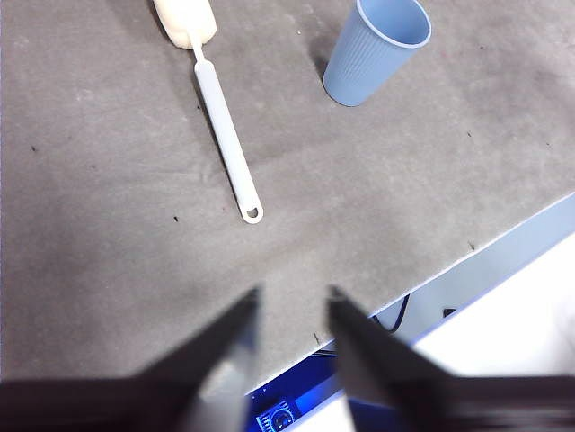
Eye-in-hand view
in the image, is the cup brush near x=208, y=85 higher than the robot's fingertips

yes

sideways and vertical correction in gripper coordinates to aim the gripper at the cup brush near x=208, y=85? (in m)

left: 0.081 meters and up: 0.052 meters

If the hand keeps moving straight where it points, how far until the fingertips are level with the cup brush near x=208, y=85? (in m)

~0.294 meters

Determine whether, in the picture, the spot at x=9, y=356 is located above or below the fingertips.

below

